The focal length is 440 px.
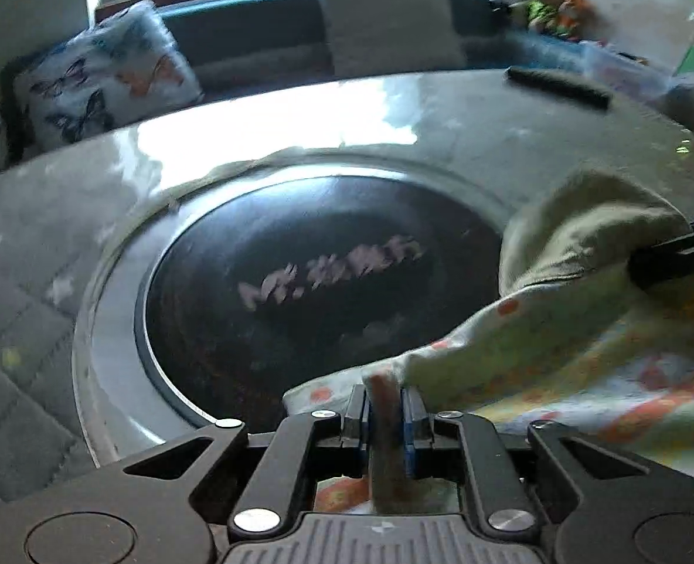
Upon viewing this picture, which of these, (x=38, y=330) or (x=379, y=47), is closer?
(x=38, y=330)

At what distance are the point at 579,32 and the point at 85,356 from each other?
225.3 centimetres

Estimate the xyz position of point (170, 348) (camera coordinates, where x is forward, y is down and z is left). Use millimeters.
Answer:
(215, 35, 94)

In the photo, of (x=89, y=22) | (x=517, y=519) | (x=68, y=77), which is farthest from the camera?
(x=89, y=22)

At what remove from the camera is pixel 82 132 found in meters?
1.171

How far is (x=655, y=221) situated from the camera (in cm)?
17.5

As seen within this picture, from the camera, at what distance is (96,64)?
3.953 feet

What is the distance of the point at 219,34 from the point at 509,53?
1386 millimetres

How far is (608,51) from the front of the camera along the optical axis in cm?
128.1

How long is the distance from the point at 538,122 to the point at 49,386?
512 millimetres

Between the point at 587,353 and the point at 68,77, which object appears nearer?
the point at 587,353

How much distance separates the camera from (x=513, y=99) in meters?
0.498

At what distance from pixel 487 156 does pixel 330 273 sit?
0.204 metres

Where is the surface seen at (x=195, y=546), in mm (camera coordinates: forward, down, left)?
(52, 38, 23)

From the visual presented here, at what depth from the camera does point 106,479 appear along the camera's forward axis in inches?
2.65

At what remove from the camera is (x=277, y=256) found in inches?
10.59

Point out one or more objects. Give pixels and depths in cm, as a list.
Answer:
- black flat bar [557,87]: 54.5 cm
- grey cushion [387,24]: 162.8 cm
- butterfly-print cushion [106,72]: 121.9 cm

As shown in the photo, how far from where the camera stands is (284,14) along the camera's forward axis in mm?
1556
